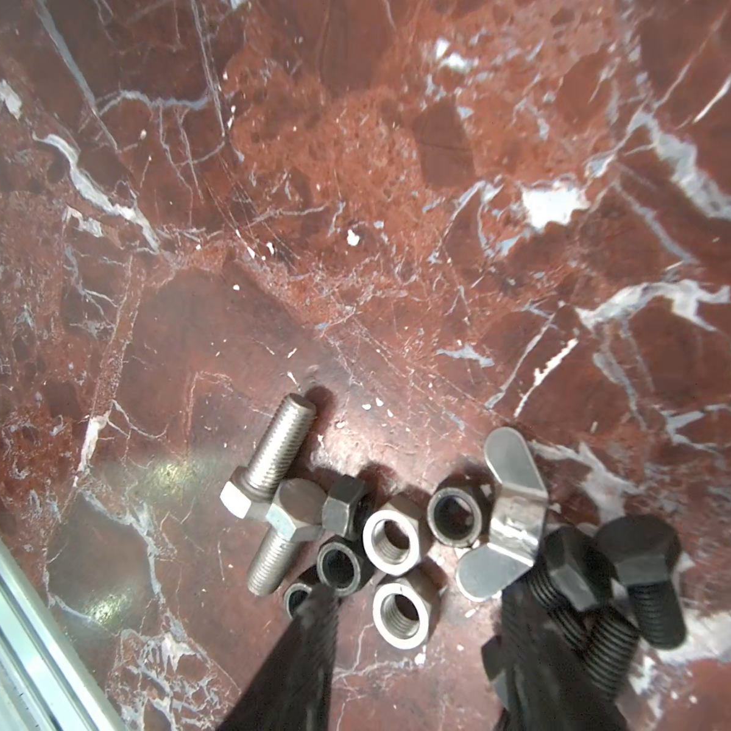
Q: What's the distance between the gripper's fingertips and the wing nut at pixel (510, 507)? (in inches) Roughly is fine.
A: ~2 inches
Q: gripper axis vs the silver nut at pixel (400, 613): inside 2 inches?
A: nope
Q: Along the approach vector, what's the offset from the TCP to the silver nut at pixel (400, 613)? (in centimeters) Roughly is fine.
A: ~4 centimeters
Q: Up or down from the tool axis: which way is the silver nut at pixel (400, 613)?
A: down
